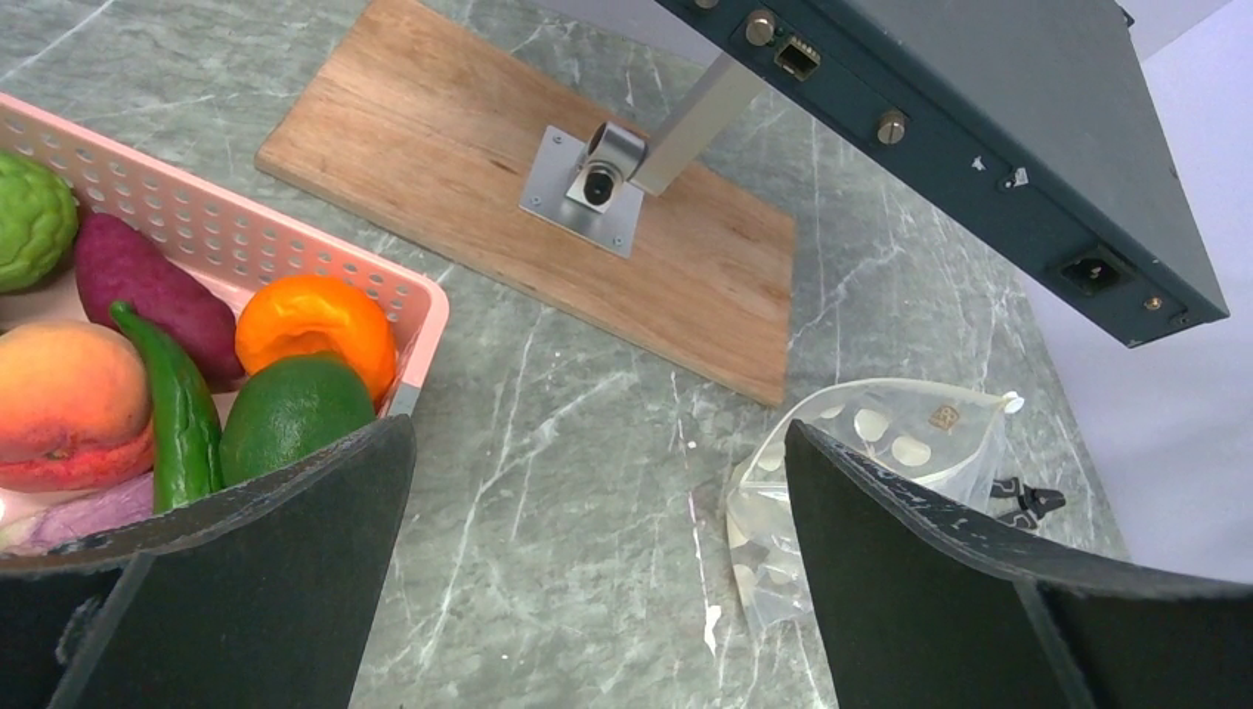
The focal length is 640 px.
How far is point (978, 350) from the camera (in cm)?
75.6
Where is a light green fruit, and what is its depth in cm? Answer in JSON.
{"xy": [37, 198], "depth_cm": 30.6}
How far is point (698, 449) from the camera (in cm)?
50.7
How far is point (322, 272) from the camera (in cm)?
36.3
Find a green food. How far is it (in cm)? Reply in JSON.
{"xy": [302, 402], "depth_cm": 28.3}
